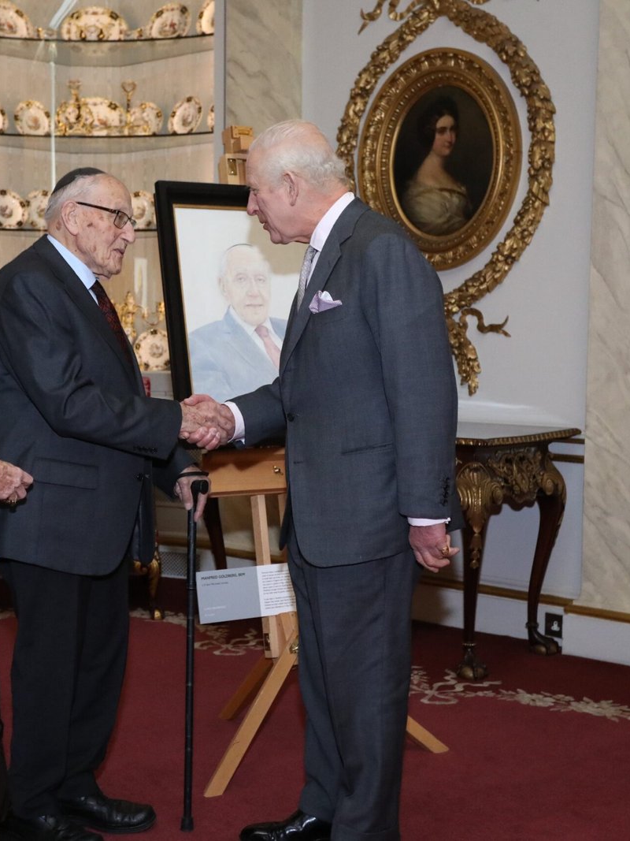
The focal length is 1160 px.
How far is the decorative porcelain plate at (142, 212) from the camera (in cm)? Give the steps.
Endpoints: (141, 190), (145, 229)
True span ~ 20.5 cm
Apparent span = sqrt((145 - 141)**2 + (229 - 190)**2) = 39 px
Depth = focal length * true span / apparent span = 1160 * 20.5 / 39 = 609.7 cm
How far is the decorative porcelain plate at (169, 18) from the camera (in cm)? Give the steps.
Endpoints: (144, 27), (188, 27)
True span ~ 23.0 cm
Apparent span = 188 - 144 = 44 px
Depth = focal length * true span / apparent span = 1160 * 23.0 / 44 = 606.4 cm
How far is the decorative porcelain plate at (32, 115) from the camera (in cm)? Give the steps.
Endpoints: (13, 117), (50, 117)
True span ~ 19.4 cm
Apparent span = 50 - 13 = 37 px
Depth = focal length * true span / apparent span = 1160 * 19.4 / 37 = 608.2 cm
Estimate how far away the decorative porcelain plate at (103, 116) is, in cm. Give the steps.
Endpoints: (81, 113), (124, 113)
True span ~ 22.8 cm
Apparent span = 124 - 81 = 43 px
Depth = focal length * true span / apparent span = 1160 * 22.8 / 43 = 615.1 cm
